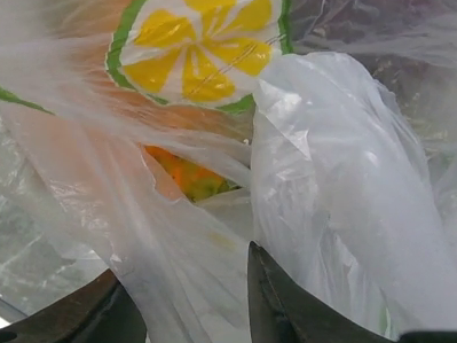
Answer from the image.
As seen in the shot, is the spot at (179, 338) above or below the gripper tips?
below

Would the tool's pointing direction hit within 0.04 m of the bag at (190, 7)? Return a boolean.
false

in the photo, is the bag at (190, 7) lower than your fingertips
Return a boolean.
false

